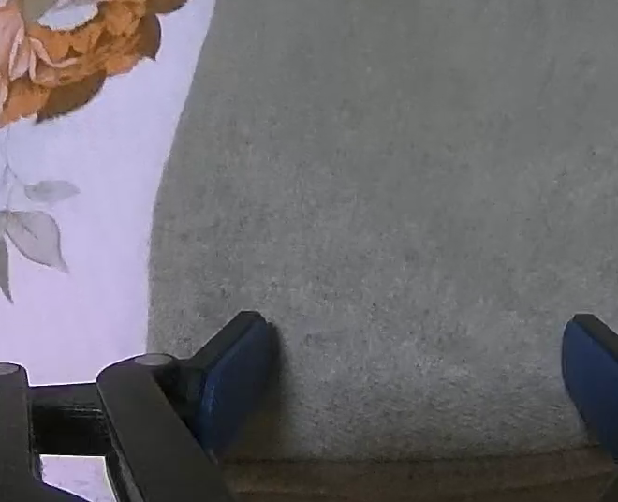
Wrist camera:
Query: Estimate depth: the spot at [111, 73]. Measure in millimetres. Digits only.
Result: 304
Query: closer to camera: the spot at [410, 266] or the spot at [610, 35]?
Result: spot at [410, 266]
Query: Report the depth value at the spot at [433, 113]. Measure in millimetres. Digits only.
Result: 208
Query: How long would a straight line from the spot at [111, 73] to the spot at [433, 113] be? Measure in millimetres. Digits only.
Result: 166
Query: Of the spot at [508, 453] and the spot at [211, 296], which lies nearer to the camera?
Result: spot at [508, 453]
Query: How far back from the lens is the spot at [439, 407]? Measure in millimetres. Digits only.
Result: 149
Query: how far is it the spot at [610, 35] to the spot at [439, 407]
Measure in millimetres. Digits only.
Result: 149
